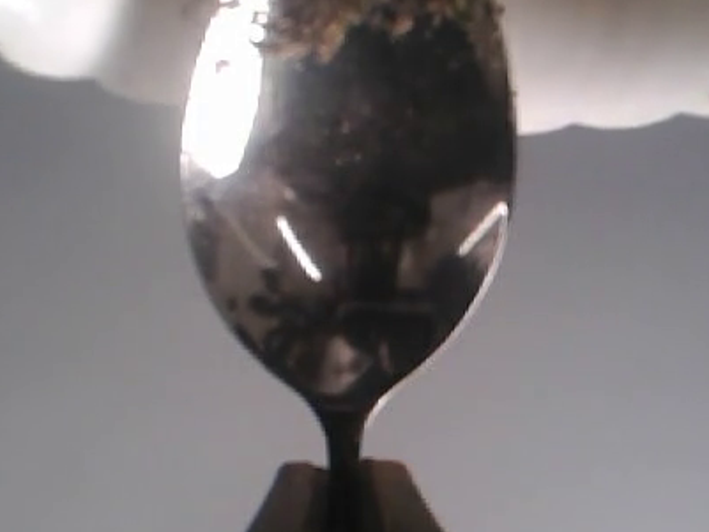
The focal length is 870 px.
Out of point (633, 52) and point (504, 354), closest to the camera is point (633, 52).
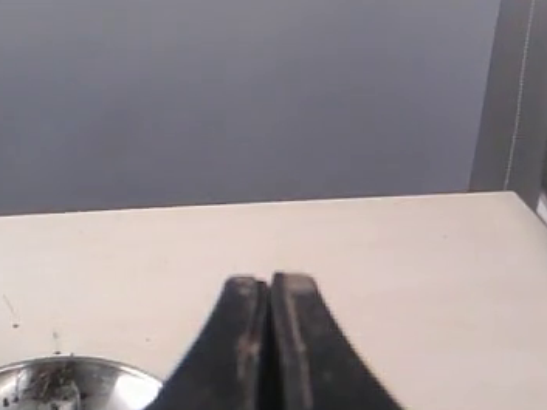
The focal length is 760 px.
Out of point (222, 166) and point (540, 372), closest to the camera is point (540, 372).
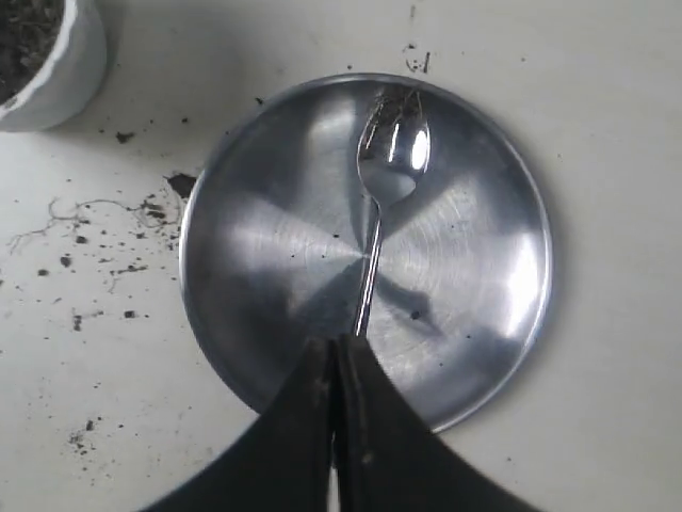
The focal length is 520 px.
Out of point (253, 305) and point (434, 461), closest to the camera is point (434, 461).
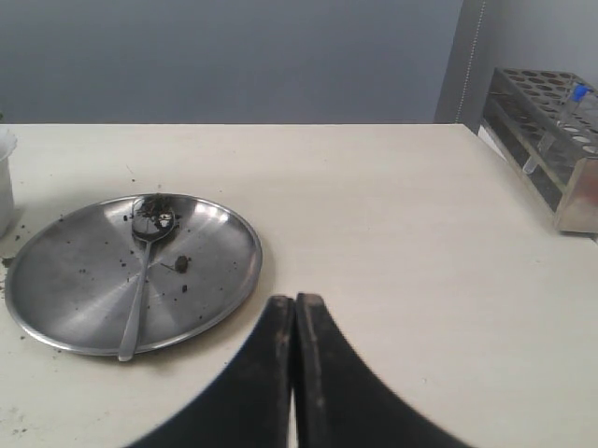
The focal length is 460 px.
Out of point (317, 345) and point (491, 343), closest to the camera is point (317, 345).
